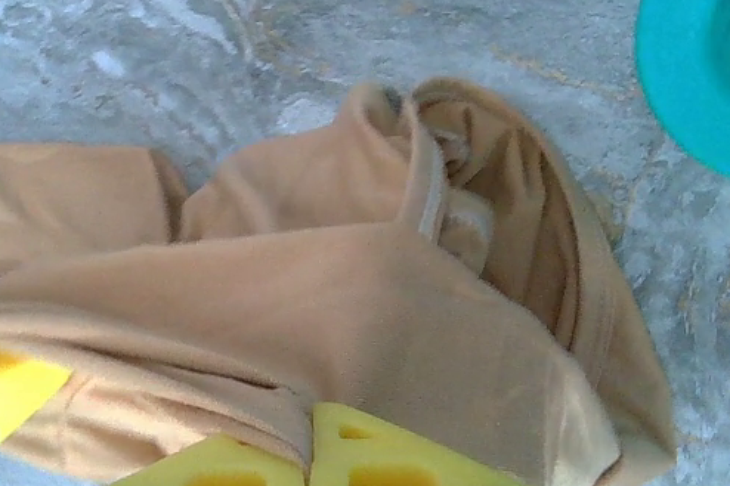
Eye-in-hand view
[request] To push the pale label seen at (464, 216) toward the gripper, which side of it should your hand go on, right or left, as seen from the camera?
[reply] right
[request] For the pale label seen at (464, 216) to stay on its side of the gripper but get farther away, must it move left or right in the camera's view?
[reply] right
[request] Which way, right or left, is the correct direction to pan the camera to centre the basket seen at (714, 24)?
[reply] right
